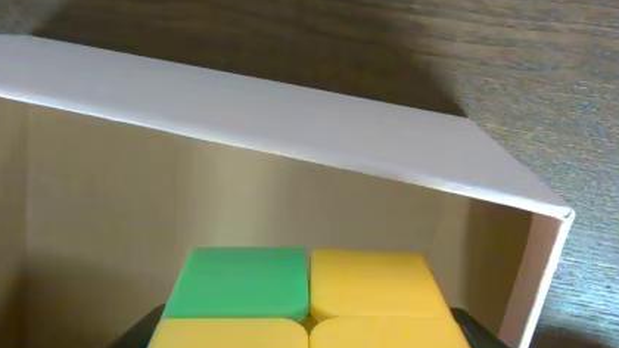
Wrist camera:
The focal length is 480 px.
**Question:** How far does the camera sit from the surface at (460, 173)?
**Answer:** 98 millimetres.

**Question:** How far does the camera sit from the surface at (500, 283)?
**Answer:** 202 millimetres.

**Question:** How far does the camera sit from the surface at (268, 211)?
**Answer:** 207 millimetres.

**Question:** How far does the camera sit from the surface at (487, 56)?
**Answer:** 179 millimetres.

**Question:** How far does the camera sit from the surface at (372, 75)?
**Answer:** 186 millimetres.

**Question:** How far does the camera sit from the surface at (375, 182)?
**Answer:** 198 millimetres.

